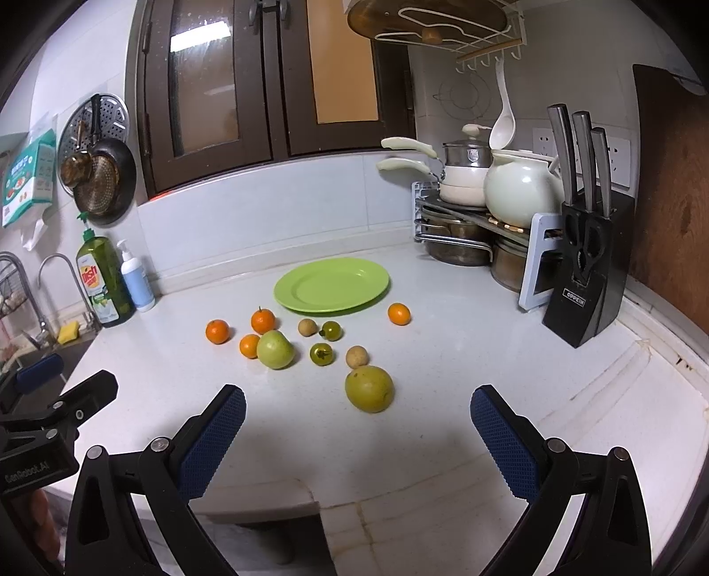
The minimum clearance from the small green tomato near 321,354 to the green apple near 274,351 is 23 mm.
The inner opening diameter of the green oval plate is 189 mm.
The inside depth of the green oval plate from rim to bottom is 15 mm.
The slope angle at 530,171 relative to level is 73°.
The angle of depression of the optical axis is 27°.
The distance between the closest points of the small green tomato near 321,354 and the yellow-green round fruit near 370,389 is 68 mm.
